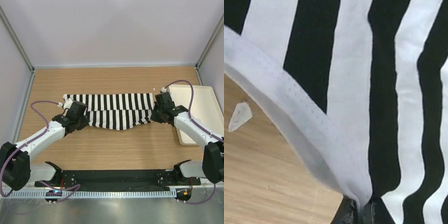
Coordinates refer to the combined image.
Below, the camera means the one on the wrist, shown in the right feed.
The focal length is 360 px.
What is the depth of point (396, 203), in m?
0.23
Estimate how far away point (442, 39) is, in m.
0.21
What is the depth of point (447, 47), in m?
0.21
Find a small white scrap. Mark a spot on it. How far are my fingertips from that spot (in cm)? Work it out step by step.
Where the fingertips would meet: at (364, 205), depth ≈ 14.9 cm
Small white scrap: at (240, 116), depth ≈ 18.1 cm
Ahead = object depth − fingertip depth = 18.1 − 14.9 = 3.2 cm
Right of the fingertips ≈ -6.3 cm
Down from the fingertips ≈ -4.1 cm
Straight-line distance = √(ahead² + right² + down²) = √(3.2² + (-6.3)² + (-4.1)²) = 8.2 cm
